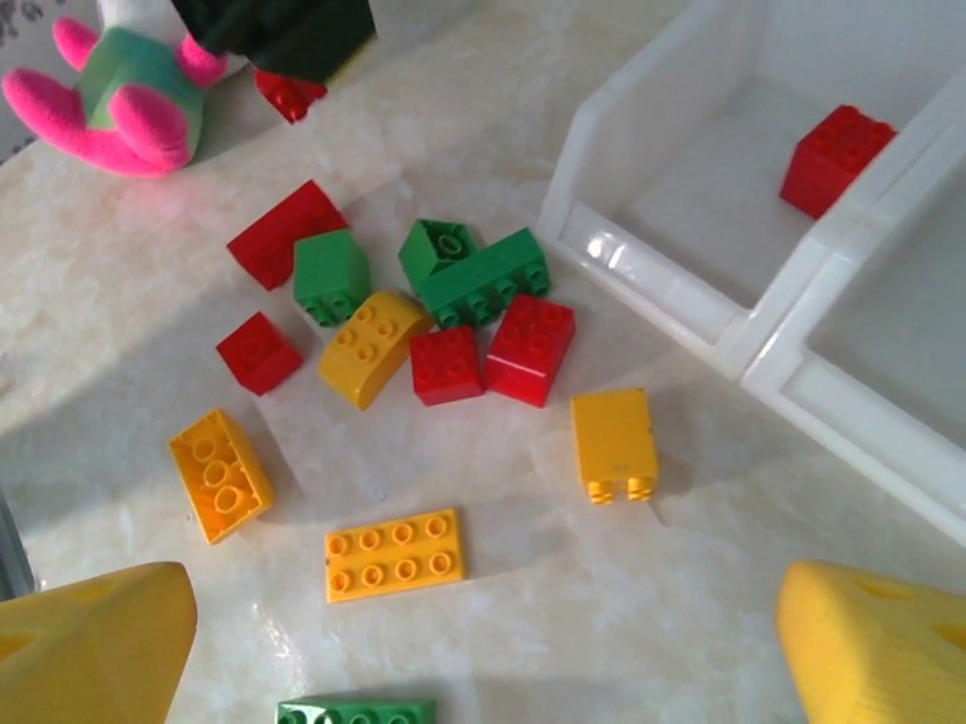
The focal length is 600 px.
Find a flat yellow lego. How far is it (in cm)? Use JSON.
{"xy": [396, 552], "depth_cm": 27.0}
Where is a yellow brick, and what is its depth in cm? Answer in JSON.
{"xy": [616, 442], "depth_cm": 24.7}
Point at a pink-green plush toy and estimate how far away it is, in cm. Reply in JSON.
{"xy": [121, 91], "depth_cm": 35.6}
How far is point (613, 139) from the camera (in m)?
0.274
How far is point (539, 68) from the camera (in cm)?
38.4
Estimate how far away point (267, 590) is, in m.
0.286
